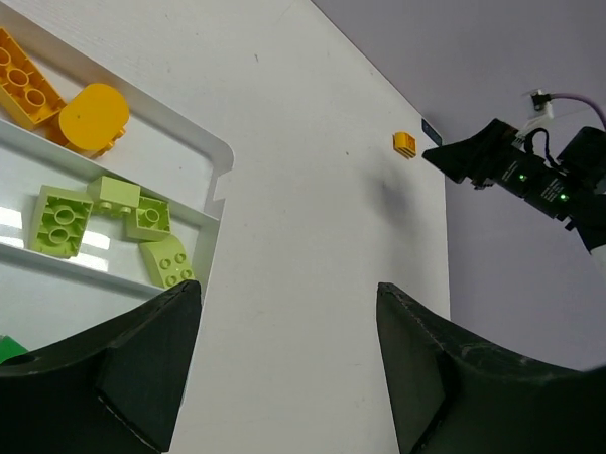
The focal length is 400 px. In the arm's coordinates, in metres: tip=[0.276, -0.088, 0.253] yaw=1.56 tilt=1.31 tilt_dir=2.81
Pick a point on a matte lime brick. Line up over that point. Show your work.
Matte lime brick: at (63, 211)
Spot straight below the gripper: (57, 322)
Error right in the picture ≈ -0.017 m
Error up in the picture ≈ 0.080 m
Picture right, in the arm's axes = (cos(yaw), sin(yaw)) = (cos(1.56), sin(1.56)) = (0.011, 1.000)
Picture up, in the arm's axes = (-sin(yaw), cos(yaw)) = (-1.000, 0.011)
Move = error right × picture right + error up × picture up = -0.017 × (0.011, 1.000) + 0.080 × (-1.000, 0.011) = (-0.080, -0.016) m
New position = tip + move = (0.276, -0.088) + (-0.080, -0.016) = (0.196, -0.104) m
Distance to move = √((-0.080)² + (-0.016)²) = 0.082 m
Lined up to begin with (within 0.02 m)? 0.082 ≥ 0.02, so no
